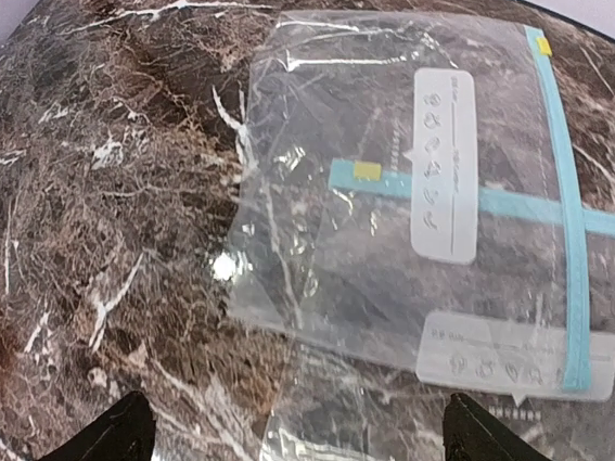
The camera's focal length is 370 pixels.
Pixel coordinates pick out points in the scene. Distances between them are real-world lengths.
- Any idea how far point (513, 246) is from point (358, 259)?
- 8.2 cm.
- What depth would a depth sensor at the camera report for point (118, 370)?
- 19.0 cm.
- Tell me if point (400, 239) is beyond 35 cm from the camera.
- No.
